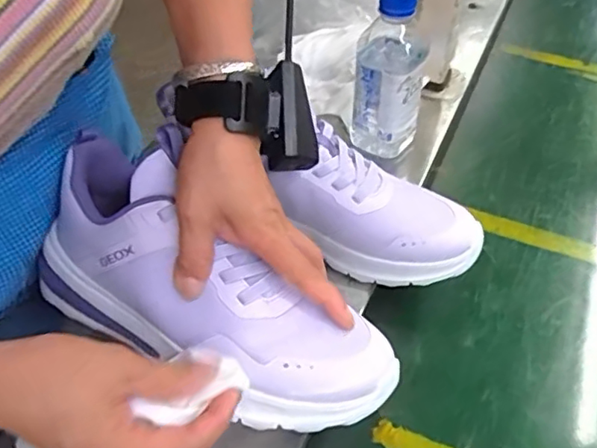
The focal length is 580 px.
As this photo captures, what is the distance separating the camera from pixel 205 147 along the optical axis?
0.340 m

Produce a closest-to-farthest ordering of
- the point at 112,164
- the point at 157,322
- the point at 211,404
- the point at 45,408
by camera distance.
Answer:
1. the point at 45,408
2. the point at 211,404
3. the point at 157,322
4. the point at 112,164

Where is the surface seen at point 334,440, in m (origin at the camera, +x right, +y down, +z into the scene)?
(0.025, 0.149, 0.403)

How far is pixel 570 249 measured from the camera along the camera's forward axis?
0.528 m

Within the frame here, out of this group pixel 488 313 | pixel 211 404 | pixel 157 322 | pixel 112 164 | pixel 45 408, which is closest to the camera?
pixel 45 408

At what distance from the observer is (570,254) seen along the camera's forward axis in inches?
20.67

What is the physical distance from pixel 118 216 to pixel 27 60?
0.448 feet

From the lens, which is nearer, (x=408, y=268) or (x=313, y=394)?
(x=313, y=394)

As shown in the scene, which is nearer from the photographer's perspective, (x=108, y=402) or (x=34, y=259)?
(x=108, y=402)

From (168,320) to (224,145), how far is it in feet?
0.374

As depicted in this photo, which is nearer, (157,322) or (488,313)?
(157,322)

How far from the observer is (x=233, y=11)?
0.347m

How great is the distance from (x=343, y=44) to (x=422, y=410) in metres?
0.418

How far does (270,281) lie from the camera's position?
36.5 centimetres

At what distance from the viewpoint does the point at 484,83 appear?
0.734m

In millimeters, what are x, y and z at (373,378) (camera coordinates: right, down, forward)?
(45, 91, 343)

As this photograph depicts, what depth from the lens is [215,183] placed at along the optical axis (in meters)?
0.336

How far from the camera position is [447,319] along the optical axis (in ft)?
1.557

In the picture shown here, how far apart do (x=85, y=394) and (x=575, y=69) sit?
72.9 centimetres

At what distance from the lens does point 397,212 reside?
0.438 meters

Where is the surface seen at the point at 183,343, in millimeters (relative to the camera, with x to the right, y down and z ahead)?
(-69, 73, 364)

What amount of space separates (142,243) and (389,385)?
0.172m

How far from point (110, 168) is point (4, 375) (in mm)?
167
